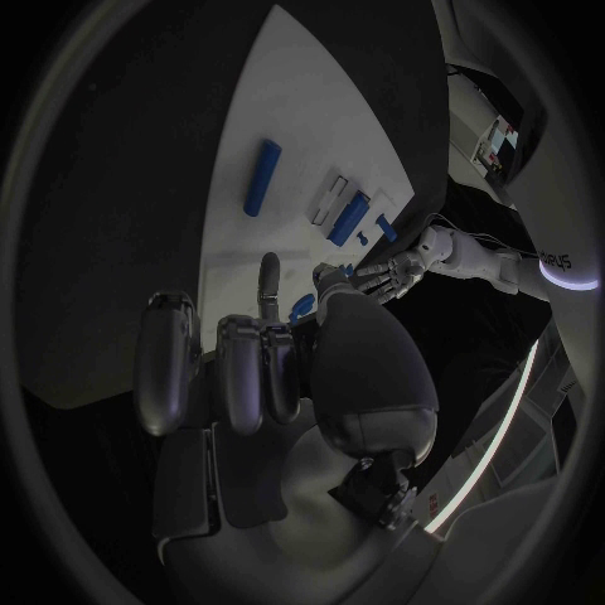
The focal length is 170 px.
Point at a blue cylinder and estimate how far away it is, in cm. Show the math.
Position in the image: (270, 151)
Endpoints: (250, 216), (273, 142)
Span in pixels = sqrt((273 - 250)**2 + (216 - 142)**2) = 77 px
Actual span ~ 4.9 cm
Distance = focal length * actual span / span in pixels = 170 * 4.9 / 77 = 10.8 cm
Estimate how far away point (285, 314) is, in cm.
39.0
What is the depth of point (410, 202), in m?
0.329
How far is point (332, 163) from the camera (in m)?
0.151
